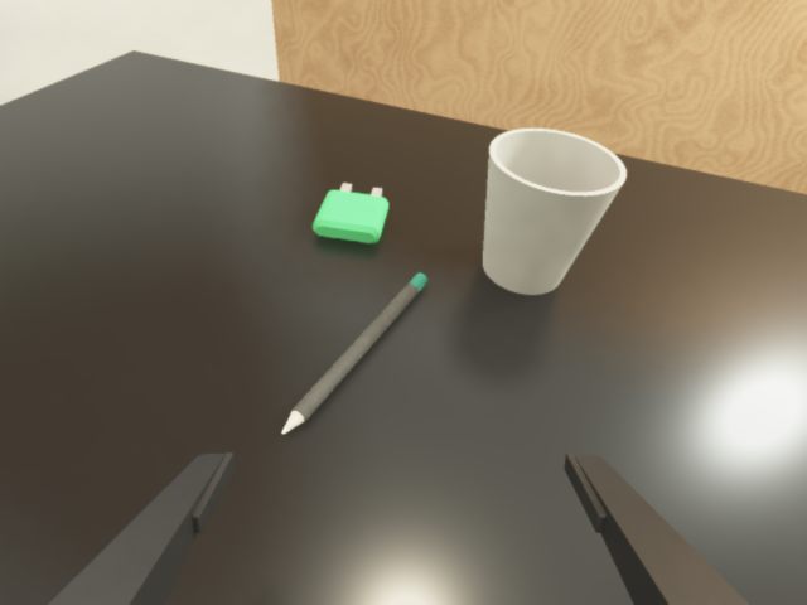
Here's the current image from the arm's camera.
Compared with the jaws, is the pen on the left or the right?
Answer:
left
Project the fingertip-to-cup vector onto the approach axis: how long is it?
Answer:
5 in
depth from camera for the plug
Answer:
12 in
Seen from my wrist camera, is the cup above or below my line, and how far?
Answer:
2 in up
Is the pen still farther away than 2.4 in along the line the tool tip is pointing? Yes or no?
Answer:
yes
